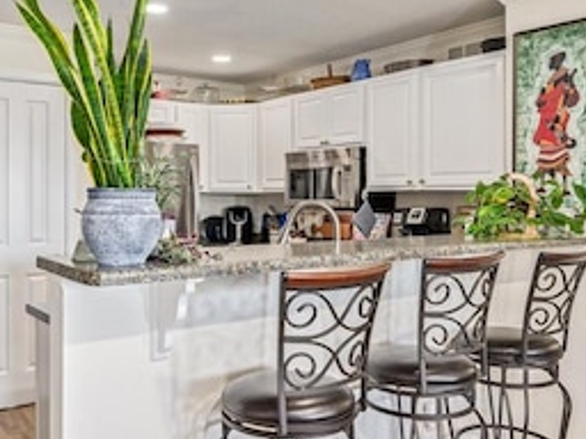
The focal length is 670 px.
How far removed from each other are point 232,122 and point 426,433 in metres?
3.11

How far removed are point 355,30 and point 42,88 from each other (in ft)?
6.65

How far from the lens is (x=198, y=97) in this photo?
209 inches

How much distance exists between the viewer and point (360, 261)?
2091 mm

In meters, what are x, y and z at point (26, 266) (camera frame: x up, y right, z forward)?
(-0.29, -1.69, 4.12)

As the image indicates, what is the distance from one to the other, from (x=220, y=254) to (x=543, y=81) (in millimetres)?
2035

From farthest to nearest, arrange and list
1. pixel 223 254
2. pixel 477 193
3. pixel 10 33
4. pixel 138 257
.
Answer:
pixel 10 33 > pixel 477 193 > pixel 223 254 > pixel 138 257

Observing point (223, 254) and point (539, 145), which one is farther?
point (539, 145)

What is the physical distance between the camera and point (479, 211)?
10.0 feet

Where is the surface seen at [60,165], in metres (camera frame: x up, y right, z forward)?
(0.35, -1.52, 4.24)

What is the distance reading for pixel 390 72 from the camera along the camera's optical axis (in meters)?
4.28

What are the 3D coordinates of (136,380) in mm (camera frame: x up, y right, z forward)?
(-479, -472, 1974)

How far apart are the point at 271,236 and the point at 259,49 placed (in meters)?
1.64

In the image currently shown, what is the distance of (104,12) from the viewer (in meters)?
3.66

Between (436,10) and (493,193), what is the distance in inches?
51.5

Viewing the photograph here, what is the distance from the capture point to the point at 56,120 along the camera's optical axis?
4.23m

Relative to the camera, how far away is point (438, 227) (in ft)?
14.3

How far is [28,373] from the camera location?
4.15 meters

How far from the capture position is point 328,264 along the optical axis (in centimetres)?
204

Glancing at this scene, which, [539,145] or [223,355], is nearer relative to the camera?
[223,355]

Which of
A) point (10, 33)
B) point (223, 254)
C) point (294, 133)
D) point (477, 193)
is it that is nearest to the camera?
point (223, 254)

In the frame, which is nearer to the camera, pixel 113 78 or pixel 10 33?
pixel 113 78

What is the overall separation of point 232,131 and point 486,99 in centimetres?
224
